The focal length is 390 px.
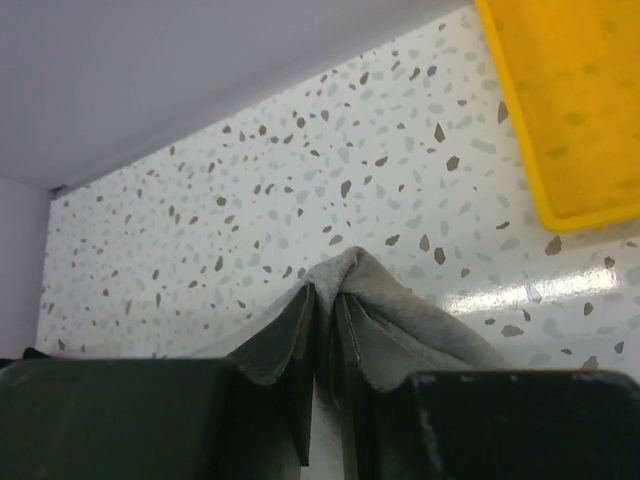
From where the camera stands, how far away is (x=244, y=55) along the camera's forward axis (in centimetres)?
58.6

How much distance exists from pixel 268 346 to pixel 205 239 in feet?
1.873

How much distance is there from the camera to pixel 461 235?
17.56 inches

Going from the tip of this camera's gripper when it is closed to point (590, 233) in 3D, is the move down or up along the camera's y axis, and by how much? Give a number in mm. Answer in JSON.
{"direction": "up", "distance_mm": 31}

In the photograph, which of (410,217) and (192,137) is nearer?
(410,217)

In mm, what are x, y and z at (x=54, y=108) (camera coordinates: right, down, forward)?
(-456, -229, 647)

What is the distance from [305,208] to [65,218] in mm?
597

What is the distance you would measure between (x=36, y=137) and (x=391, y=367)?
2.856ft

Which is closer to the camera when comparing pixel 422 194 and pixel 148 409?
pixel 148 409

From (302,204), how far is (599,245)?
35.3 cm

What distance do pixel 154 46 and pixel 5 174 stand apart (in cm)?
52.2

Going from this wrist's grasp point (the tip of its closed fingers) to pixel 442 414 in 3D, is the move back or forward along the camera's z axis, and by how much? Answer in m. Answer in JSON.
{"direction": "back", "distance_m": 0.108}

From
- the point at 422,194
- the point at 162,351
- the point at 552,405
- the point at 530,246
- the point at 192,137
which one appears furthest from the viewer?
the point at 192,137

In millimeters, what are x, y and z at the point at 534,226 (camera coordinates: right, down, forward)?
(218, -21, 413)

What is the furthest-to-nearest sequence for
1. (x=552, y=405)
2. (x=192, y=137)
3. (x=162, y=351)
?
(x=192, y=137) → (x=162, y=351) → (x=552, y=405)

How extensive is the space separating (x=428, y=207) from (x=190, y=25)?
401mm

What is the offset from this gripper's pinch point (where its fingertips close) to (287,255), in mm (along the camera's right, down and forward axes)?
(-55, -5, 399)

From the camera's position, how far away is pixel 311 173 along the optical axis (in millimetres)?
559

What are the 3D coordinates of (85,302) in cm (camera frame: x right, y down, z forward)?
(-45.7, 10.6, 73.5)

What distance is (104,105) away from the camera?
0.652 meters

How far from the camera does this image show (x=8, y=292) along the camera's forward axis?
78.4 centimetres

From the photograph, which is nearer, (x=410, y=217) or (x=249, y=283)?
(x=410, y=217)

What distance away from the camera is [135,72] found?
59.2 cm

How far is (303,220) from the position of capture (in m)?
0.548

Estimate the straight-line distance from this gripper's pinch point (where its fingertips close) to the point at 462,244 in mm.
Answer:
332

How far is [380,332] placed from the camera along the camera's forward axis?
9.6 cm

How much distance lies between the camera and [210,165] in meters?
0.659
